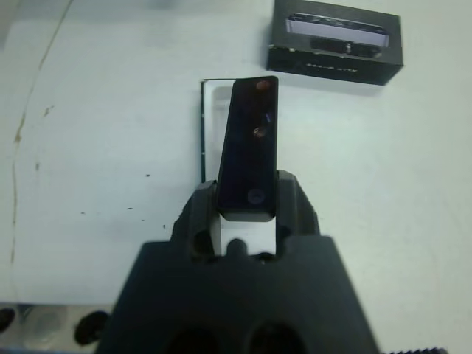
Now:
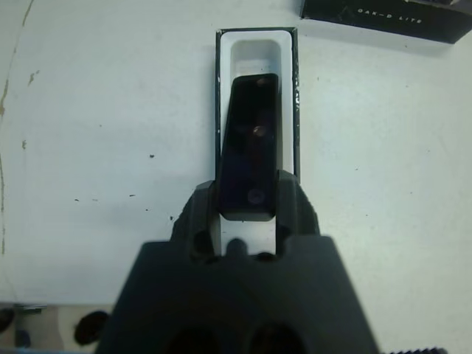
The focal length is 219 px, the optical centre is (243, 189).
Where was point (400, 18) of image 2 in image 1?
[340, 69]
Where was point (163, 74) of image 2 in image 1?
[158, 111]
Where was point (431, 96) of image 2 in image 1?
[368, 125]
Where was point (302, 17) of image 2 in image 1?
[267, 69]
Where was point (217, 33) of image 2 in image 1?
[202, 82]
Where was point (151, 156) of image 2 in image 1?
[147, 175]
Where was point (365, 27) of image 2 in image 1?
[315, 76]
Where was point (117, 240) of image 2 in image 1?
[116, 246]
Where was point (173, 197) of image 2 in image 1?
[165, 208]
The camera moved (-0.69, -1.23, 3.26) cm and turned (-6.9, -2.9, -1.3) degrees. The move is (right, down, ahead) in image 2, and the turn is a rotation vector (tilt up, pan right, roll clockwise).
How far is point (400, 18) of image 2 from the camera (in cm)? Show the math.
Match in image 1: (340, 69)
Lens distortion: too large to triangulate
Depth ≈ 13.7 cm
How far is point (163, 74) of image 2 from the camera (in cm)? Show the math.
Match in image 1: (158, 111)
Lens distortion: small
With the camera's turn undone = (158, 111) rotated by (6.9, 2.9, 1.3) degrees = (169, 80)
Disparity in x = 169 − 163 = 6 px, too small to triangulate
Depth ≈ 14.8 cm
